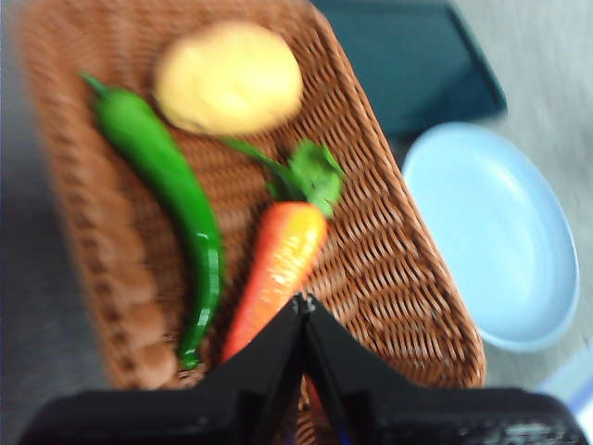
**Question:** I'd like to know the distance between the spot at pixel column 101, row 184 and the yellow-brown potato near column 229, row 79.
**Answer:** 4 inches.

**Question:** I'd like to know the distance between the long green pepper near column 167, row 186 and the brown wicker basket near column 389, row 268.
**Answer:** 6 inches.

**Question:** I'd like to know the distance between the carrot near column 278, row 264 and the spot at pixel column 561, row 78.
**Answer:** 21 inches.

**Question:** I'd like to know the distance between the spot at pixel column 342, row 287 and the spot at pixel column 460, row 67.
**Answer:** 12 inches.

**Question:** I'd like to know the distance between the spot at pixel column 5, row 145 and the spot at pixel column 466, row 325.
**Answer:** 12 inches.

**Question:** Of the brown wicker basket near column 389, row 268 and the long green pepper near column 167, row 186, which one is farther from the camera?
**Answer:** The brown wicker basket.

